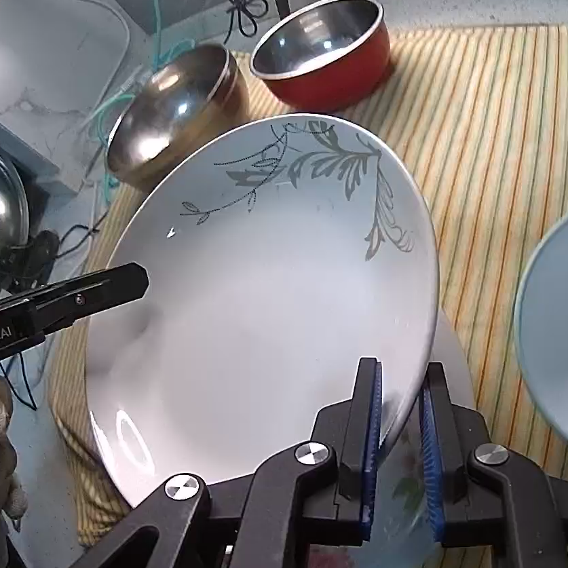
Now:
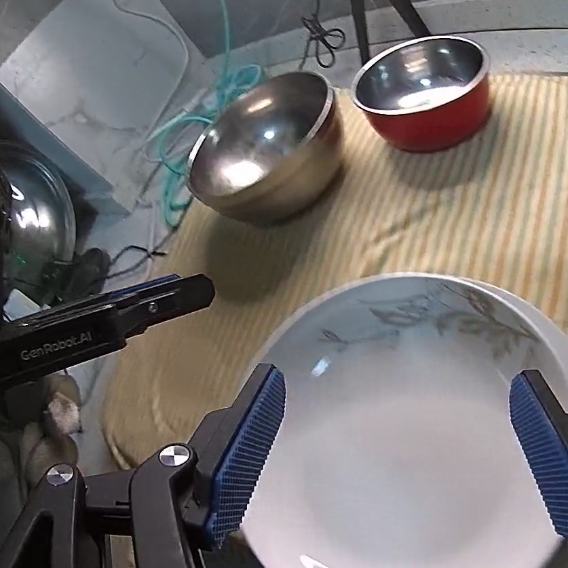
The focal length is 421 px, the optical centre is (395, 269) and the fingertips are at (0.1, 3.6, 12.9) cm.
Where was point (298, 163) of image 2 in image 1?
[195, 133]
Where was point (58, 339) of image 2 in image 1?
out of view
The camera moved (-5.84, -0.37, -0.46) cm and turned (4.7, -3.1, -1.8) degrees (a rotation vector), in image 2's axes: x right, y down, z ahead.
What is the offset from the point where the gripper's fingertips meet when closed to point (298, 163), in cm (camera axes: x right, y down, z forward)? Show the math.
Match in image 1: (195, 133)
Lens distortion: too large to triangulate
Depth by eye ≈ 28.0 cm
Right of the camera ≈ -6.7 cm
Down from the camera ≈ -7.4 cm
From the fingertips = (right, down, depth) - fingertips = (-6.7, -7.4, 28.0) - (0.1, 3.6, 12.9) = (-6.8, -11.0, 15.1) cm
Between the fingers? no
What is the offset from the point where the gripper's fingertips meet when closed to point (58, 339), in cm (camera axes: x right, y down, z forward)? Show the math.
Match in image 1: out of view, so can't triangulate
Depth by eye ≈ 12.5 cm
Right of the camera ≈ -13.4 cm
Down from the camera ≈ 2.8 cm
From the fingertips = (right, down, depth) - fingertips = (-13.4, 2.8, 12.5) - (0.1, 3.6, 12.9) = (-13.5, -0.8, -0.4) cm
Between the fingers? no
